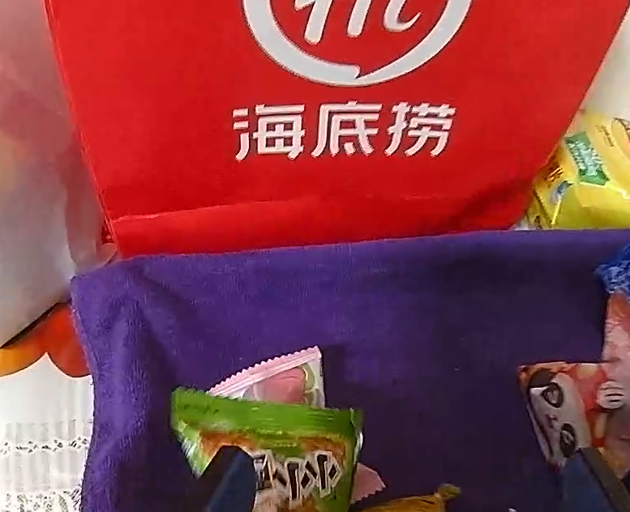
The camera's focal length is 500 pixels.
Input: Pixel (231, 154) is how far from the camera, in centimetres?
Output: 21.3 centimetres from the camera.
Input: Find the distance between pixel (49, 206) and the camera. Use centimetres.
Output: Around 22.4 centimetres.
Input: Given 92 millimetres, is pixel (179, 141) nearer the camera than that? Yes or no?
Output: no
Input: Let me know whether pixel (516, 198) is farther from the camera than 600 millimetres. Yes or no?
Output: no
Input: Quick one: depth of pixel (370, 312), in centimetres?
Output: The camera is 24.1 centimetres from pixel (370, 312).
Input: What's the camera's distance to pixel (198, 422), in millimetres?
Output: 147 millimetres from the camera.
